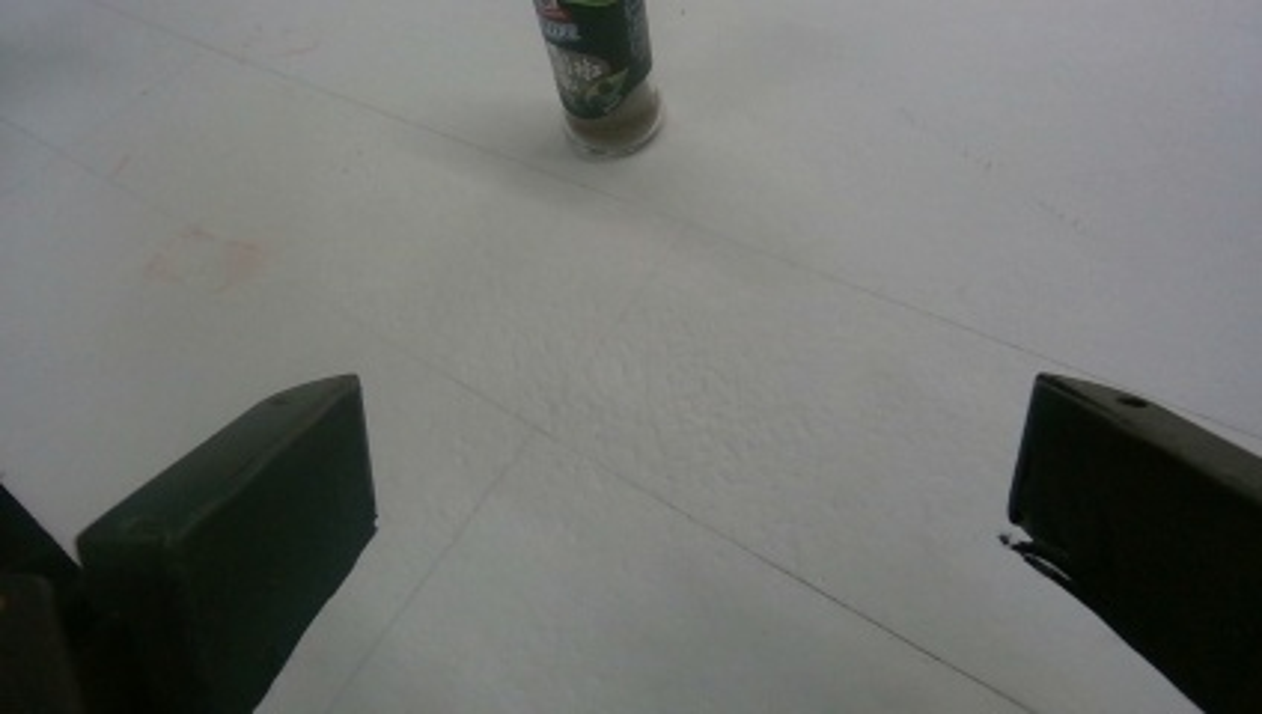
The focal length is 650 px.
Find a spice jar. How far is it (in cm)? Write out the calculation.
Pixel: (614, 31)
Edges: (557, 81), (651, 66)
Size in the image = sqrt((651 - 557)^2 + (81 - 66)^2) = 95 px
Real size: about 3.4 cm
Depth = focal length * real size / size in the image = 650 * 3.4 / 95 = 23.3 cm
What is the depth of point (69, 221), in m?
0.29
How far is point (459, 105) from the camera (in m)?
0.29
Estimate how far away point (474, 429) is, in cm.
20.2
